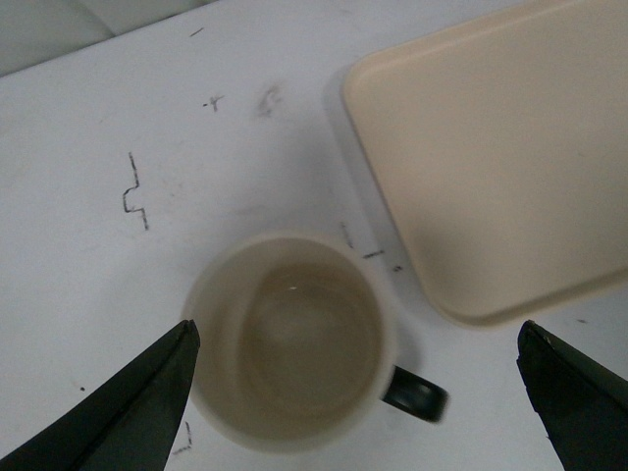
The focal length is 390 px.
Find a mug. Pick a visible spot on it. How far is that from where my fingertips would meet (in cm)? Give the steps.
Where the fingertips would meet: at (348, 323), depth ≈ 10.2 cm
Mug: at (295, 339), depth ≈ 24.9 cm
Forward = object depth - fingertip depth = 24.9 - 10.2 = 14.7 cm
Right of the fingertips ≈ -2.0 cm
Down from the fingertips ≈ 4.1 cm
Distance = sqrt(forward^2 + right^2 + down^2) = sqrt(14.7^2 + (-2.0)^2 + 4.1^2) = 15.4 cm
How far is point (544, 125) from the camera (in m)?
0.276
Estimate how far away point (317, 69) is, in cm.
31.7
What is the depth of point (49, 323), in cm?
27.3
